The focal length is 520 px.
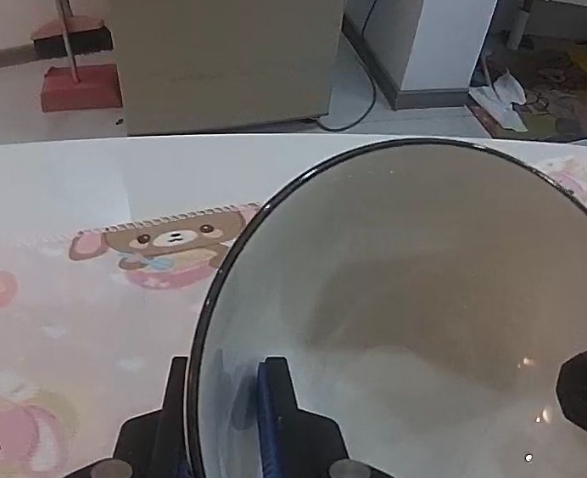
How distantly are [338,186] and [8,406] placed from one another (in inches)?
6.21

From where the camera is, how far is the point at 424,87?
1.453 meters

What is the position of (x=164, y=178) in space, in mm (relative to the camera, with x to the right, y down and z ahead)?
(-66, -31, 261)

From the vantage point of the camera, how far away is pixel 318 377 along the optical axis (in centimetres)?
13.6

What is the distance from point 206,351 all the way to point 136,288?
0.137 metres

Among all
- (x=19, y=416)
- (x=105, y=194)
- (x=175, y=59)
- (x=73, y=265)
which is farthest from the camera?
(x=175, y=59)

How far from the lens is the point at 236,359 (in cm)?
10.6

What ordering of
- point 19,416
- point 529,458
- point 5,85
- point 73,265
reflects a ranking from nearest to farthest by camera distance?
1. point 529,458
2. point 19,416
3. point 73,265
4. point 5,85

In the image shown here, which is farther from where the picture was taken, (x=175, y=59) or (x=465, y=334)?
(x=175, y=59)

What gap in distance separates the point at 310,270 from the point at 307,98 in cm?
121.5

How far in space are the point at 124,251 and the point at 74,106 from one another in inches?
49.63

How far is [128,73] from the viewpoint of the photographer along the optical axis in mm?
1082

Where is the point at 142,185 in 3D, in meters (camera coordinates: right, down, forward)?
(-0.077, -0.027, 0.256)

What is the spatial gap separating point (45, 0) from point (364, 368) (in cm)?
152.0

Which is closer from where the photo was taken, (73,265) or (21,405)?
(21,405)

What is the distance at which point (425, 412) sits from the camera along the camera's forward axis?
14.7 centimetres

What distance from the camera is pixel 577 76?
5.804 ft

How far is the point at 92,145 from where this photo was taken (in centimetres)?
27.0

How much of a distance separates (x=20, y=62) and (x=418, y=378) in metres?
1.687

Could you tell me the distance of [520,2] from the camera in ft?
5.528

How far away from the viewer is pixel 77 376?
19.2cm

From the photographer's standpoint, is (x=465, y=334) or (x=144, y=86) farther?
(x=144, y=86)

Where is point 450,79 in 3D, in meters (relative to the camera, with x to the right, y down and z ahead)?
(0.475, -0.466, 1.449)
